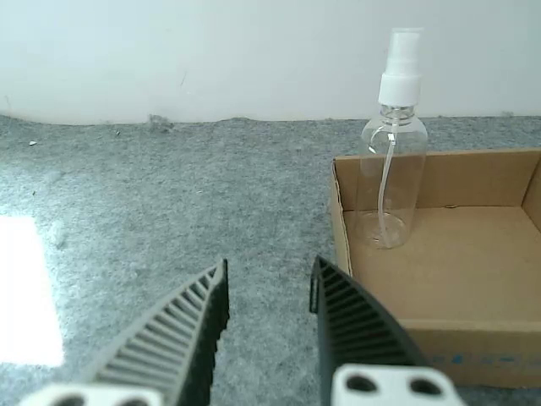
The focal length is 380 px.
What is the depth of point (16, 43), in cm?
56.8
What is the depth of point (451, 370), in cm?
21.4
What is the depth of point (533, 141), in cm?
46.7
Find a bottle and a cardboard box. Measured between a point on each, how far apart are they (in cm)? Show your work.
Bottle: at (393, 137), depth ≈ 27.4 cm
Cardboard box: at (461, 285), depth ≈ 29.0 cm
Offset across the image ≈ 12.3 cm
Depth offset = 29.0 - 27.4 = 1.6 cm
Total distance = √(offset across the image² + depth offset²) = √(12.3² + 1.6²) = 12.4 cm
